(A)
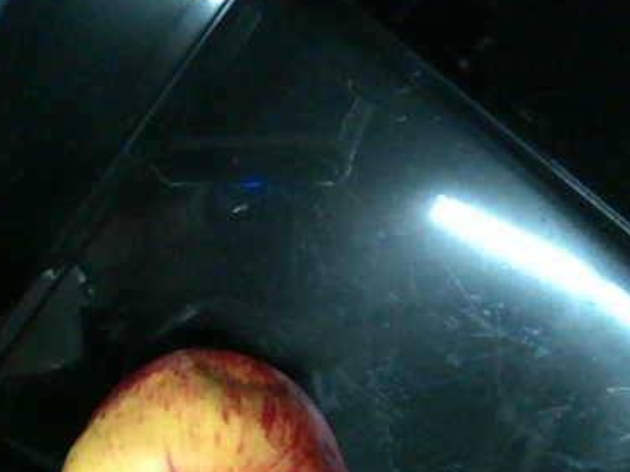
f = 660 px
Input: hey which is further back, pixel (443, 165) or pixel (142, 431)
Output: Pixel (443, 165) lies farther out.
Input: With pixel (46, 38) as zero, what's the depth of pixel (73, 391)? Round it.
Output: Just about 0.09 m.
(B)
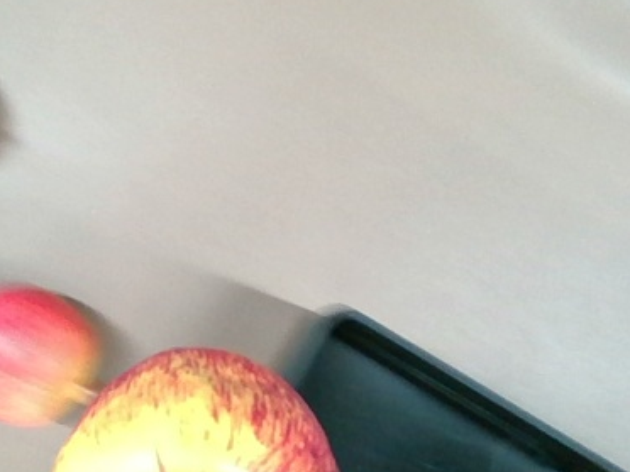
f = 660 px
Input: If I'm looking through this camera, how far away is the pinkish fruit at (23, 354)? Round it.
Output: The camera is 0.32 m from the pinkish fruit at (23, 354).
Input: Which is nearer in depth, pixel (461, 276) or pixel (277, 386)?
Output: Pixel (277, 386) sits closer.
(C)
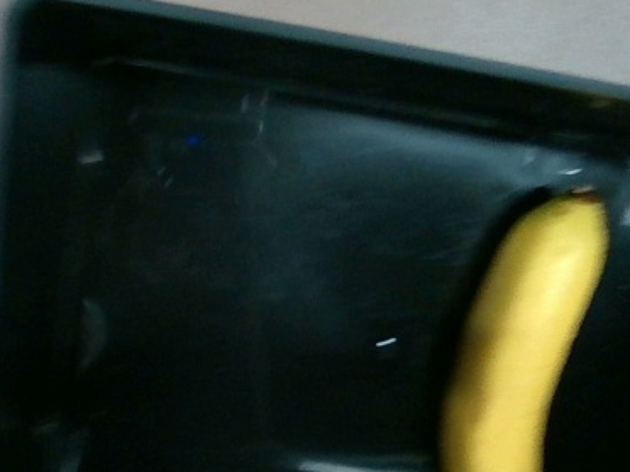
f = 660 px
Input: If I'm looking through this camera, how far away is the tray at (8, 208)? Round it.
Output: 0.19 m.
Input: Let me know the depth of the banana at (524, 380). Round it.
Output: The camera is 0.28 m from the banana at (524, 380).
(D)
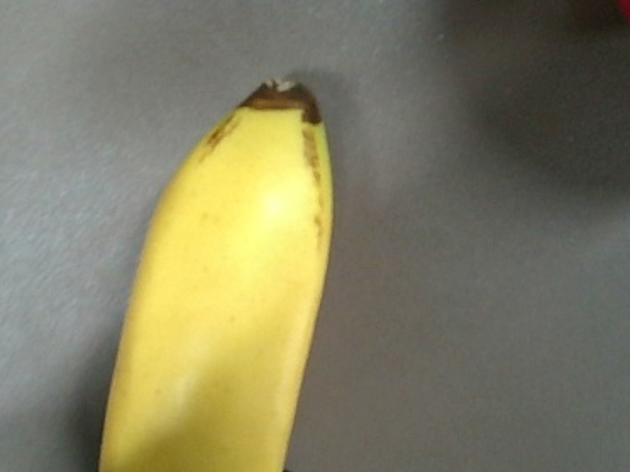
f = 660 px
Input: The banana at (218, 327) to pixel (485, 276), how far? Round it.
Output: Straight line: 0.07 m.
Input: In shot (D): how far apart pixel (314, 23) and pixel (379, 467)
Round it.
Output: Looks like 0.10 m.
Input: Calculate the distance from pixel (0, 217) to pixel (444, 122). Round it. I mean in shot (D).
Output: Best guess: 0.10 m.
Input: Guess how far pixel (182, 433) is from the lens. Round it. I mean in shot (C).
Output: Depth: 0.31 m.
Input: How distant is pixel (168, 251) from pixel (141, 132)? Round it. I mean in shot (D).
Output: Roughly 0.04 m in a straight line.
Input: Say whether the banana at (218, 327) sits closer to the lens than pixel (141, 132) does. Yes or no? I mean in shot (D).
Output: Yes
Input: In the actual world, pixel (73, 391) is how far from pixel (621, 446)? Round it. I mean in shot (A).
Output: That's roughly 0.17 m.
